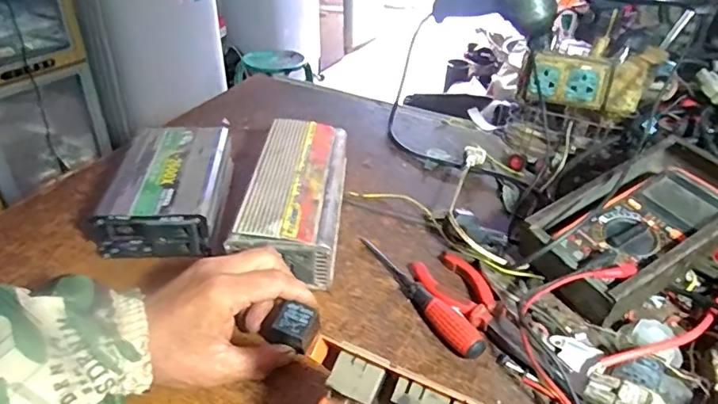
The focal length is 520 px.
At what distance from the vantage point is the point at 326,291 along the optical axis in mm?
467

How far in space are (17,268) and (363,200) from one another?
342 millimetres

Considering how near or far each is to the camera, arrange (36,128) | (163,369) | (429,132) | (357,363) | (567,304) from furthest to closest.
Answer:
(36,128) > (429,132) > (567,304) > (163,369) > (357,363)

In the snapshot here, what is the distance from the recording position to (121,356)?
0.338 meters

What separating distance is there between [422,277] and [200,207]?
213 mm

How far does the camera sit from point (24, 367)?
310 millimetres

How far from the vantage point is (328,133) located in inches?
23.22

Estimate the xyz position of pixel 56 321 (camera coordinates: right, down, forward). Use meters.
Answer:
(-0.188, 0.074, 0.322)

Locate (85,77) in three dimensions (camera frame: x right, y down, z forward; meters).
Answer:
(-0.986, -0.451, 1.863)

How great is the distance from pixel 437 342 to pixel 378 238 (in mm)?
141

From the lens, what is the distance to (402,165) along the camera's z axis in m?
0.651

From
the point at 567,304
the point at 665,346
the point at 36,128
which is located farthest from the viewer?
the point at 36,128

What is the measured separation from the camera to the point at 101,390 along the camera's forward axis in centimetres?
31.8

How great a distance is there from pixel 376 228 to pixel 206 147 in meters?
0.203

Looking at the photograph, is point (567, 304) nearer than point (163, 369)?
No

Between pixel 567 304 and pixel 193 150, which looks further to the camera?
pixel 193 150

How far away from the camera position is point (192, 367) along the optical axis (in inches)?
13.97

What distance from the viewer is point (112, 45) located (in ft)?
6.172

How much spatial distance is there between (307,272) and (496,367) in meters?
0.174

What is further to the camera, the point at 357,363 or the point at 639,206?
the point at 639,206

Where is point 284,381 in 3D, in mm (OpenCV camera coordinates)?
(-56, 135, 389)

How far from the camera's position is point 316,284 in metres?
0.462

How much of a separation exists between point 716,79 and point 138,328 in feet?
2.079
